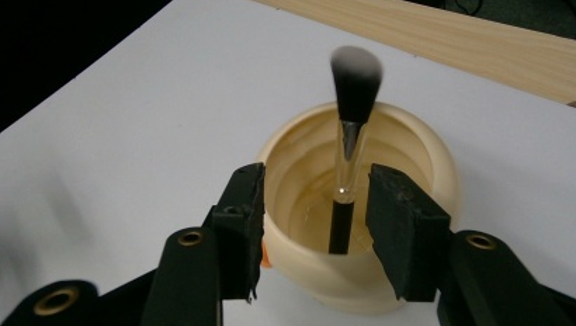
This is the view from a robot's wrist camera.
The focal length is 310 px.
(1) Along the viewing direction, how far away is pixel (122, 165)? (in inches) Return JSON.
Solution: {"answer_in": 13.1}
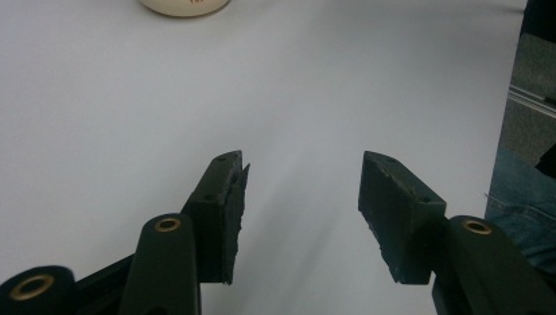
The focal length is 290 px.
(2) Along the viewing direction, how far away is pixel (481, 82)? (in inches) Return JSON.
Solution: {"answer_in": 10.5}
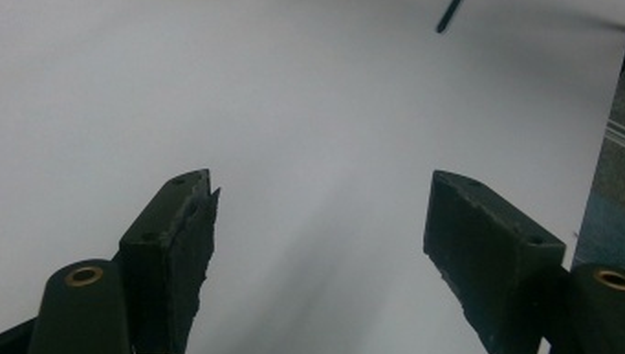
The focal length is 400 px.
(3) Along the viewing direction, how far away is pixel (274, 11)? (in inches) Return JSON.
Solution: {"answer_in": 10.7}
